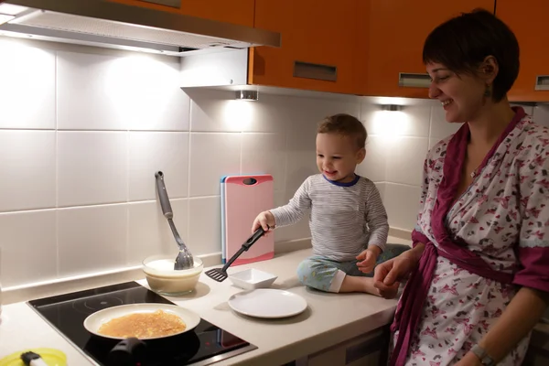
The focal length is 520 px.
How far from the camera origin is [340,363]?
126cm

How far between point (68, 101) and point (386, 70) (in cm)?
91

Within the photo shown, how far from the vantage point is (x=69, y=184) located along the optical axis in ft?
4.25

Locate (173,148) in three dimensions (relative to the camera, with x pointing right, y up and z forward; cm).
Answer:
(-29, 10, 148)

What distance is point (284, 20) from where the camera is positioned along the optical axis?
135cm

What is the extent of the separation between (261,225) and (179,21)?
67cm

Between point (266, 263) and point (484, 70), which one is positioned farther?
point (266, 263)

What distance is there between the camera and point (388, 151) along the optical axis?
2.09m

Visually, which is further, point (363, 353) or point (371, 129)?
point (371, 129)

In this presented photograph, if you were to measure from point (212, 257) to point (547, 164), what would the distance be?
96 centimetres

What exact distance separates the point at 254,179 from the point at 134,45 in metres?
0.58

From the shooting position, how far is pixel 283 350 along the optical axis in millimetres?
1069

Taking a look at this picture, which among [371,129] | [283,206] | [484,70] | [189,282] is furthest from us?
[371,129]

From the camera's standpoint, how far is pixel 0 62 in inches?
45.9

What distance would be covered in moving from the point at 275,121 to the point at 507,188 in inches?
33.0

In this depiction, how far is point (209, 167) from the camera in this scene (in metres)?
1.57

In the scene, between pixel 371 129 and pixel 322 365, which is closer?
pixel 322 365

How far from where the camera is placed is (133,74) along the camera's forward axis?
1.38m

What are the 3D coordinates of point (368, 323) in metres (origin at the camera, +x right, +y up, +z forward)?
(0.23, -0.34, 1.26)

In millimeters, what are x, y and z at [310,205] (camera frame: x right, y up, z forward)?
(110, -68, 1593)

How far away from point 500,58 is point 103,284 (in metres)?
1.11

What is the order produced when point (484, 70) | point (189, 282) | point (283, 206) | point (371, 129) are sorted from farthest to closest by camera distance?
point (371, 129), point (283, 206), point (189, 282), point (484, 70)

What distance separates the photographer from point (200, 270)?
1345 mm
